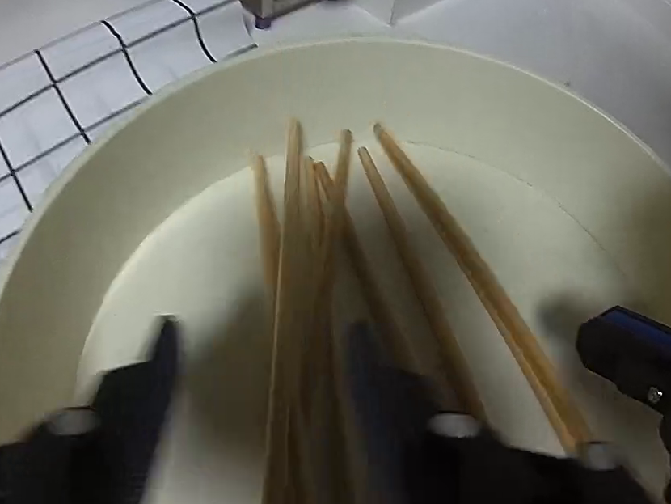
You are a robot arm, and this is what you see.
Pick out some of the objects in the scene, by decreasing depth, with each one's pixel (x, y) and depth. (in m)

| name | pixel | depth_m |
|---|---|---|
| wooden chopstick | [269, 230] | 0.212 |
| wooden chopstick | [394, 341] | 0.186 |
| wooden chopstick | [571, 428] | 0.159 |

